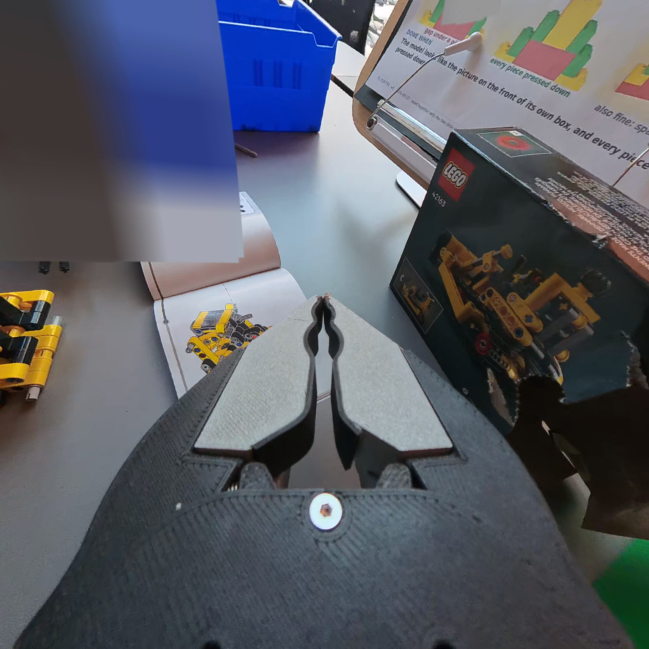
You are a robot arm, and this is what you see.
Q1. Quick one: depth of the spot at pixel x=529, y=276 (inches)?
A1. 4.9

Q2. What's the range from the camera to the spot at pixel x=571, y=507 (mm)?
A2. 160

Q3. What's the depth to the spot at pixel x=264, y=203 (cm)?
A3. 28.6

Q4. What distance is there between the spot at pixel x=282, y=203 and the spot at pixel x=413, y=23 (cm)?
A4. 19.4

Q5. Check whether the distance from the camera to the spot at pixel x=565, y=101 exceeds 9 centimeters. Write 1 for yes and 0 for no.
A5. 1

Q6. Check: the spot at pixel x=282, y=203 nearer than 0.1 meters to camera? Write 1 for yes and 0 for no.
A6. 0

